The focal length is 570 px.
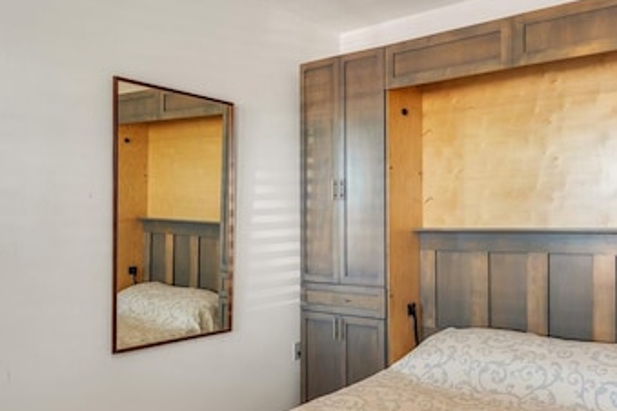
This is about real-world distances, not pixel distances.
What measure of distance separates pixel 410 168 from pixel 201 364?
64.6 inches

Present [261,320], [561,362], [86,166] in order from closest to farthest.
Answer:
[561,362] < [86,166] < [261,320]

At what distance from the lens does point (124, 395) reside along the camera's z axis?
9.64 feet

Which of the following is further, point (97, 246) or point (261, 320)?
point (261, 320)

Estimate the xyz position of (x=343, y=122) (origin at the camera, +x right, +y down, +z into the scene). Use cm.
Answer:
(22, -49, 349)

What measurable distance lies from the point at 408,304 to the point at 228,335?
1058mm

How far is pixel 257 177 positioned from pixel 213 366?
1123 millimetres

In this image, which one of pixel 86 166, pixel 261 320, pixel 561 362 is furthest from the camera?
pixel 261 320

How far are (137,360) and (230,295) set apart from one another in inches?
23.8

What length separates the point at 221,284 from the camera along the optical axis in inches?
130

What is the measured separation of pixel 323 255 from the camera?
3569mm

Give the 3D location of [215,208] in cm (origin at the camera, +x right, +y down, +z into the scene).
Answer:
(-49, 2, 331)

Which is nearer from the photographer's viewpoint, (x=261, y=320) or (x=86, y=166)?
(x=86, y=166)

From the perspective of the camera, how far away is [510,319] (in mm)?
3002

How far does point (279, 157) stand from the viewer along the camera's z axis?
3.66 m

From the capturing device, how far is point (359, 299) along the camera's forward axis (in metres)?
3.36

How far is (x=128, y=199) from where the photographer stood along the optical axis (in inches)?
116

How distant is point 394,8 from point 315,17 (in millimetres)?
531

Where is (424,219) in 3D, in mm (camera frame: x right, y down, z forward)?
(734, 87, 3499)

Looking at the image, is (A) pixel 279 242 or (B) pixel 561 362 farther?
(A) pixel 279 242

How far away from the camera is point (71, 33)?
2798 mm

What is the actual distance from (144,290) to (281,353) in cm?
102

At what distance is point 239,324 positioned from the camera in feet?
11.2
